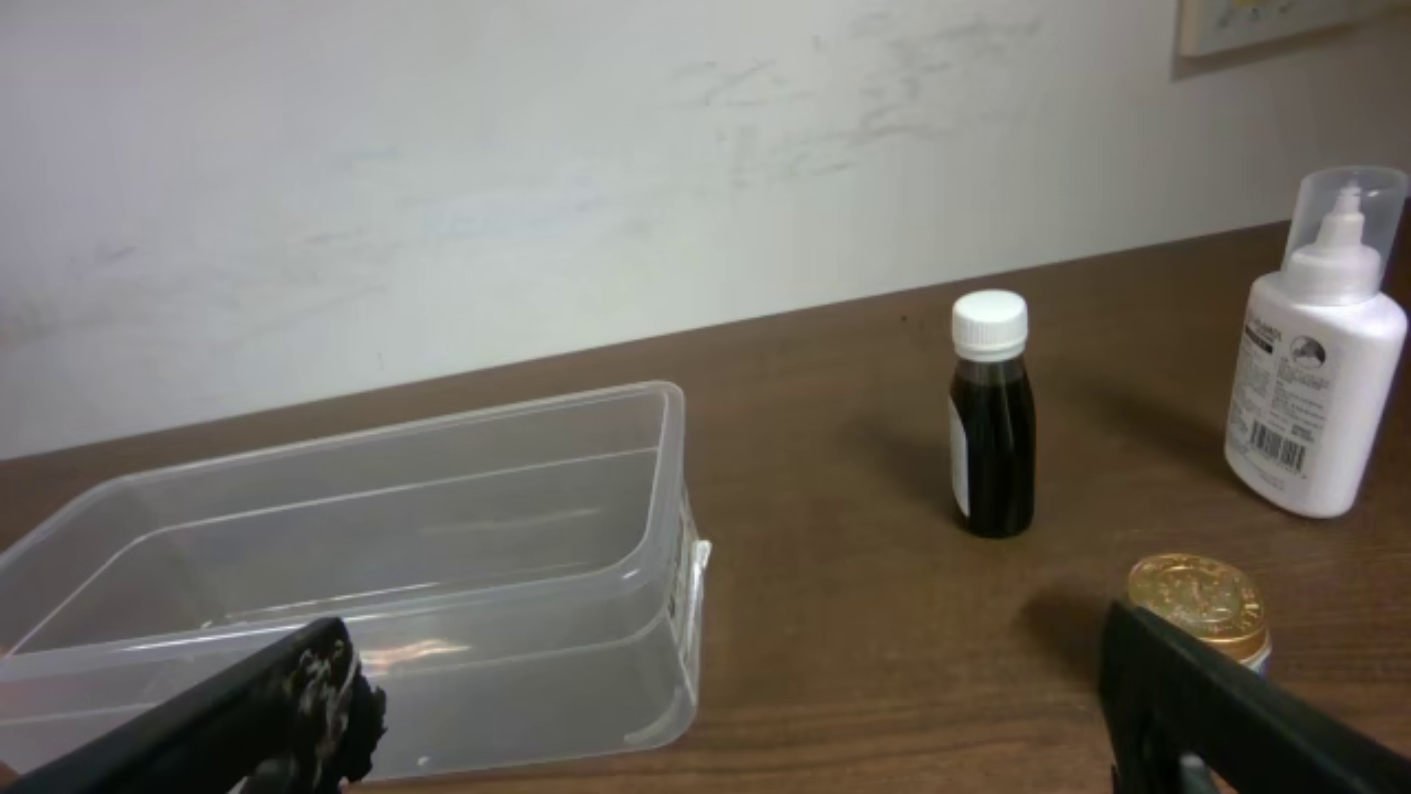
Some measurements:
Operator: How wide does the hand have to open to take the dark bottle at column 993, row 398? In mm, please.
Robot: Around 35 mm across.
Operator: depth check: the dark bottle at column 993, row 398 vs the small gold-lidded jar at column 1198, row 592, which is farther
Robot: The dark bottle, I'd say.
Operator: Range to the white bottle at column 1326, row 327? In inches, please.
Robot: Depth: 10.6 in.
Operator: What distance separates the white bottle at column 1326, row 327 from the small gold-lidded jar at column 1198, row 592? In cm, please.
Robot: approx 12.5 cm
